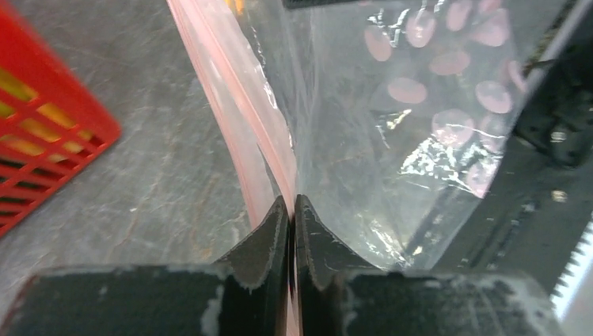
more remote of the spot at x=63, y=10 and the spot at x=237, y=233 = The spot at x=63, y=10
the spot at x=36, y=227 range from camera = 301 millimeters
farther item, the spot at x=340, y=188 vs the spot at x=127, y=319 = The spot at x=340, y=188
3D dist the spot at x=340, y=188 to the spot at x=36, y=227 = 273 millimeters
the spot at x=395, y=41 z-depth = 339 millimeters
lens-to-spot at x=551, y=72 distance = 331 millimeters
the spot at x=63, y=10 / the spot at x=237, y=233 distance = 298 millimeters
